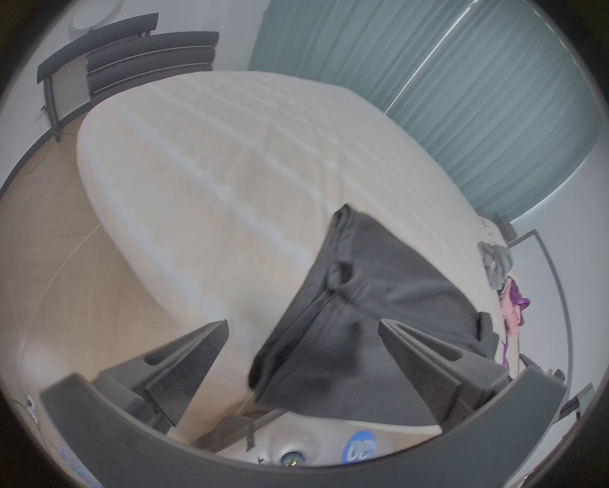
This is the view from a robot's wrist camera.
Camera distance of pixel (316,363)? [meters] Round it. 0.10 m
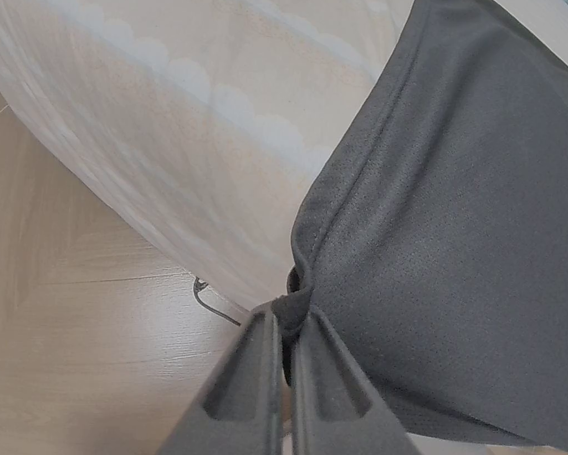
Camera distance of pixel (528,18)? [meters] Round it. 0.29 m
